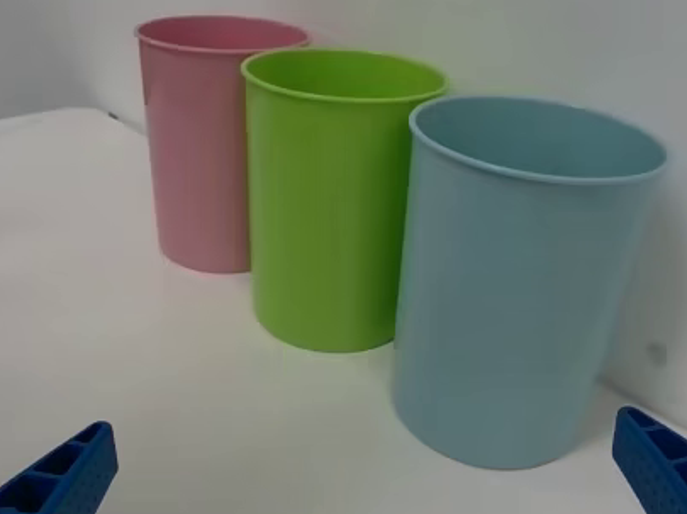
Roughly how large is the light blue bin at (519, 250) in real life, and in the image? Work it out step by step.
Real size: about 26.3 cm
Edges: (515, 467), (541, 100)
Size in pixels = sqrt((541 - 515)^2 + (467 - 100)^2) = 368 px
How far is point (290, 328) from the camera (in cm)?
57.1
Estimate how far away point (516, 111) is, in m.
0.488
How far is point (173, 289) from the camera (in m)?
0.641
